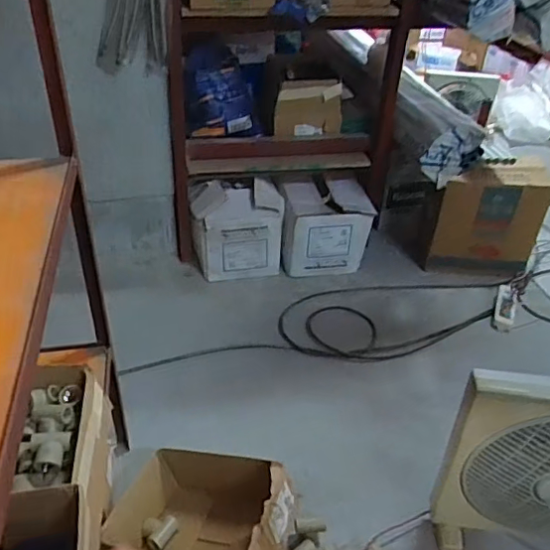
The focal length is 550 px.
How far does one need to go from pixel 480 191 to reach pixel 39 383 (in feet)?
3.976

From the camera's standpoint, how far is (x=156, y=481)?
117.6cm

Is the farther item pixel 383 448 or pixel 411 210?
pixel 411 210

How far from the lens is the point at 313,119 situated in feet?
5.209

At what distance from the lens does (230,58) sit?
1.584 m

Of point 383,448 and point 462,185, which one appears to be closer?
point 383,448

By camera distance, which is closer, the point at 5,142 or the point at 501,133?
the point at 5,142

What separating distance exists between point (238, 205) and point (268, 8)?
538 mm

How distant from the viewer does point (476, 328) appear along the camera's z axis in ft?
5.235

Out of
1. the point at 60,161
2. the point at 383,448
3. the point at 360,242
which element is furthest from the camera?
the point at 360,242

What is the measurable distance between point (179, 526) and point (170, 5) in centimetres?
113.7

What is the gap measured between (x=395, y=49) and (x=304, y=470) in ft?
3.559

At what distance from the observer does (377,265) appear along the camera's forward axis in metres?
1.780

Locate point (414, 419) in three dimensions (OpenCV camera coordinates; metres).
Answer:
(0.334, 0.346, 1.326)

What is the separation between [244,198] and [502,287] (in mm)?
809

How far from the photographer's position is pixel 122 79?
1.398 m

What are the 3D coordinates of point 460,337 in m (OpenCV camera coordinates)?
(0.540, 0.181, 1.616)

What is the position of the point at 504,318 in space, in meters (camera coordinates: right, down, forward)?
(0.648, 0.122, 1.561)

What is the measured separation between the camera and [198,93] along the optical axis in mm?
1600

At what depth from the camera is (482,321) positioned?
1591 mm

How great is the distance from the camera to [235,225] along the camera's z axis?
5.306 ft

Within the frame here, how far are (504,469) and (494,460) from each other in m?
0.025

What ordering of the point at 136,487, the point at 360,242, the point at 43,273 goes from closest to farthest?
1. the point at 43,273
2. the point at 136,487
3. the point at 360,242
